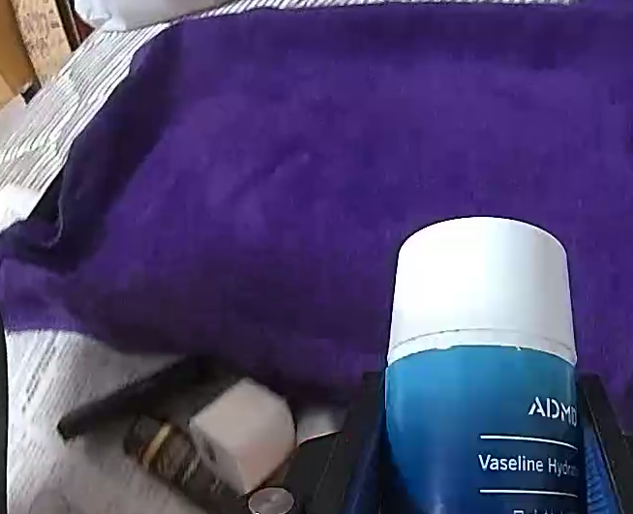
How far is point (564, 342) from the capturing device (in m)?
0.09

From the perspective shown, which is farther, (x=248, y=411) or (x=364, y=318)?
(x=364, y=318)

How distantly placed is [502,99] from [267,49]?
0.16 m

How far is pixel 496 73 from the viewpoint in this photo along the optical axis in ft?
0.95

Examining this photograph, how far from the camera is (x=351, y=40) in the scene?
0.33 meters

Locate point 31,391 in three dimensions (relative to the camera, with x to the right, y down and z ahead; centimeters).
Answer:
(-15.8, 7.0, 29.1)

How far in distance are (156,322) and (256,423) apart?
6.3 centimetres

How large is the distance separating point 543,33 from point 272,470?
0.24 m

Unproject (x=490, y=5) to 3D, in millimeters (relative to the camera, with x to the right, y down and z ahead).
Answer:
(85, -132, 282)

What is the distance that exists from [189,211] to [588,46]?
0.22m

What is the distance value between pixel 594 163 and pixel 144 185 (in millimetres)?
249

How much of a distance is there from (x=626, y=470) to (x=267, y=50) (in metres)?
0.34

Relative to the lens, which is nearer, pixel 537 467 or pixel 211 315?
pixel 537 467

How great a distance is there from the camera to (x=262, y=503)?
0.259ft

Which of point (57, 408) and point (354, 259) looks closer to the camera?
point (354, 259)

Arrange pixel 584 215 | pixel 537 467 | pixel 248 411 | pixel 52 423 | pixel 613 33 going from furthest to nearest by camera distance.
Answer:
pixel 52 423 → pixel 613 33 → pixel 584 215 → pixel 248 411 → pixel 537 467

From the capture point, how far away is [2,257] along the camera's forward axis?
0.30 m

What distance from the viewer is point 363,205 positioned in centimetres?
27.2

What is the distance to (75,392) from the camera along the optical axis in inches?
10.99

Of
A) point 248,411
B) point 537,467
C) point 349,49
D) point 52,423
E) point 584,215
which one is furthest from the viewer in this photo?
point 349,49

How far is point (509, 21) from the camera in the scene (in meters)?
0.28

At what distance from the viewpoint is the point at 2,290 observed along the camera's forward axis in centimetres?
29.9

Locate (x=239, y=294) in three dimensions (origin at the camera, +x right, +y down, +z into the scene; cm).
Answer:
(-3.5, 1.7, 26.8)
